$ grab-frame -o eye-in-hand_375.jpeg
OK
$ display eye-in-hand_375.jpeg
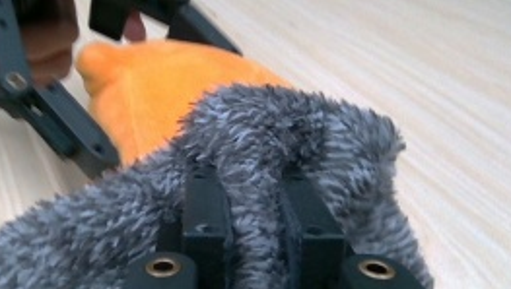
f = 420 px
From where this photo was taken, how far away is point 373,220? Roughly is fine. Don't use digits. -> Ten centimetres.
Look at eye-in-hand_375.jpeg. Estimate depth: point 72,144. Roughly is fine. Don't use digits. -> Fourteen centimetres.
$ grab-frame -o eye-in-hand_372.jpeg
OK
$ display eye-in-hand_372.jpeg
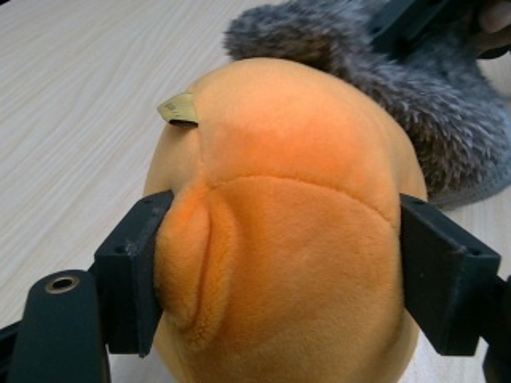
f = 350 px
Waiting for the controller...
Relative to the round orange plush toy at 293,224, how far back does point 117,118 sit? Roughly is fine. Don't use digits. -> Twenty centimetres.
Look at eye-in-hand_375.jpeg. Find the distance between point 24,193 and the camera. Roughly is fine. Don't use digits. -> Twenty-four centimetres.
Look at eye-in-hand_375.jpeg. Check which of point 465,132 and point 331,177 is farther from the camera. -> Point 465,132.
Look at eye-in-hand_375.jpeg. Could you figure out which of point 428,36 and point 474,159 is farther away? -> Point 428,36.
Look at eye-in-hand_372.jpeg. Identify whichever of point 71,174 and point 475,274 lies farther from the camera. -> Point 71,174.
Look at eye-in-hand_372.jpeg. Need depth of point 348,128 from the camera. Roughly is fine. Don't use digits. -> Eight centimetres.
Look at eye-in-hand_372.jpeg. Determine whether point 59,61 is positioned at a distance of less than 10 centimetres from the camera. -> No.
